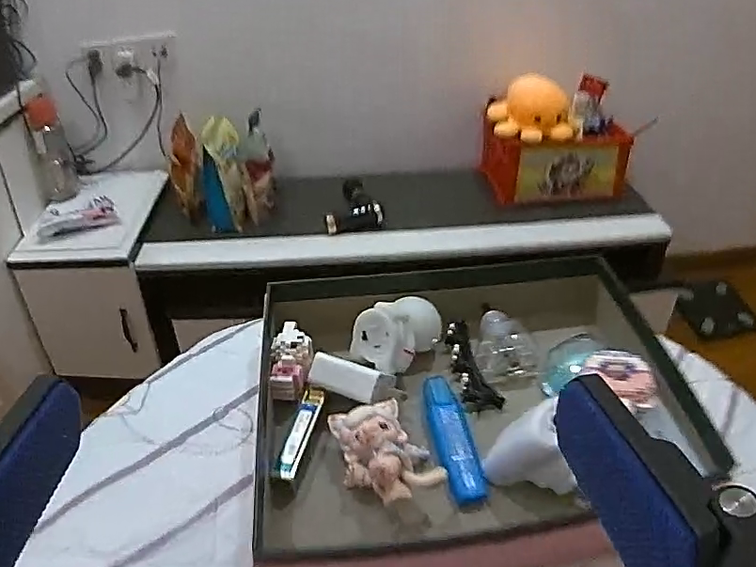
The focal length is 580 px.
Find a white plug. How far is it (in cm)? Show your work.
Position in the image: (352, 375)
Edges: (310, 366), (391, 393)
Size in pixels = √((391 − 310)² + (393 − 366)²) = 85 px
True size ≈ 5.8 cm
Depth = focal length × true size / size in pixels = 580 × 5.8 / 85 = 39.6 cm
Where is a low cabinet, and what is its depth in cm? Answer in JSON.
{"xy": [403, 234], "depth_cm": 118.9}
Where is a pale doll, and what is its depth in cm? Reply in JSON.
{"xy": [380, 446], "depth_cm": 31.3}
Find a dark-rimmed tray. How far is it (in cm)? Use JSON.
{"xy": [422, 542], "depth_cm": 24.6}
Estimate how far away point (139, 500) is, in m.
0.332
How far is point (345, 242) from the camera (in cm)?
117.9
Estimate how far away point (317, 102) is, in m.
1.375
